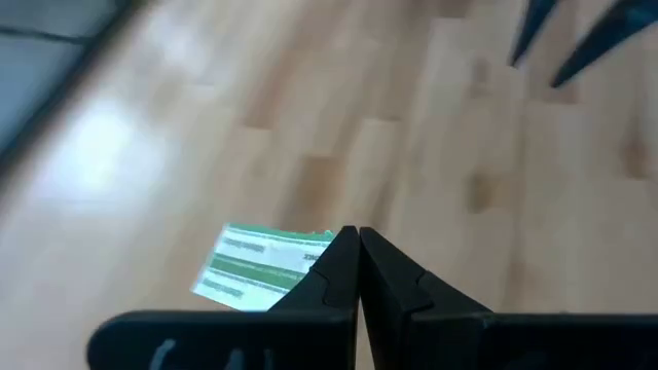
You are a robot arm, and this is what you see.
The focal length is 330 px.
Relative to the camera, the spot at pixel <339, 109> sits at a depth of 0.316 m.
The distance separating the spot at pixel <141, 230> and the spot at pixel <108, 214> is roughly 0.043 m.
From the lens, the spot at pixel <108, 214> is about 0.305 m away.
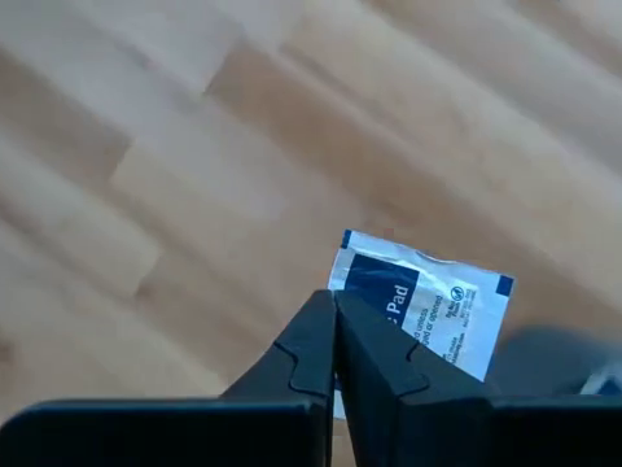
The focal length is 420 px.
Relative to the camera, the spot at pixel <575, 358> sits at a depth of 0.244 m.
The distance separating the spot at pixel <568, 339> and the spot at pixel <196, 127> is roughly 0.248 m.
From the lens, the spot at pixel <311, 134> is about 0.239 m away.
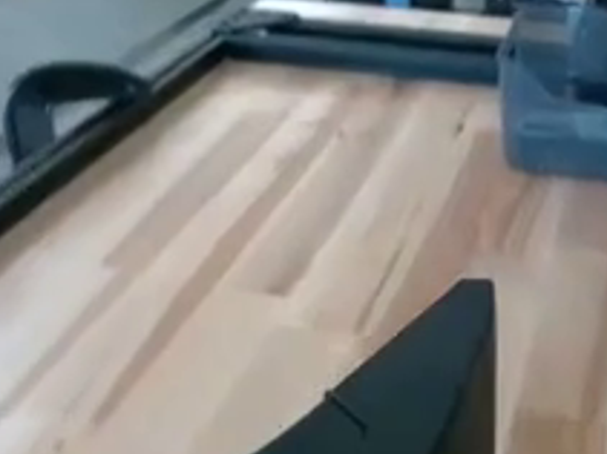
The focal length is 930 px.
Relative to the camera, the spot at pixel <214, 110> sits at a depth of 0.761 m.
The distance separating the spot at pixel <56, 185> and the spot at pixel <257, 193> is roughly 0.128 m.
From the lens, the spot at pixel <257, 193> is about 0.636 m away.
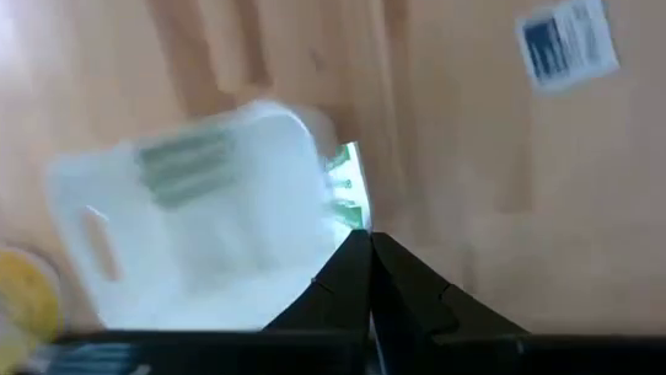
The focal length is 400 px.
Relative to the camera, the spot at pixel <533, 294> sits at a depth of 0.295 m.
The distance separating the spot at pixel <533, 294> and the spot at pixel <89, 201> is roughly 0.387 m.
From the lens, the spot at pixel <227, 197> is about 0.328 m away.
